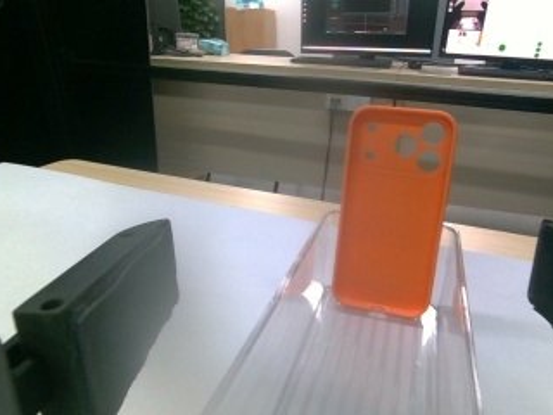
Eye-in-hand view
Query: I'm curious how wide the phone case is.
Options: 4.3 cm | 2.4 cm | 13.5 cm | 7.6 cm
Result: 7.6 cm
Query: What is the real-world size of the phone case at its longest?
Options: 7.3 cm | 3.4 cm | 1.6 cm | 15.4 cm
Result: 15.4 cm
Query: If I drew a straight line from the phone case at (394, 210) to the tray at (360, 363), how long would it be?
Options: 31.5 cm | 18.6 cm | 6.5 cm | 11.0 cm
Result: 11.0 cm
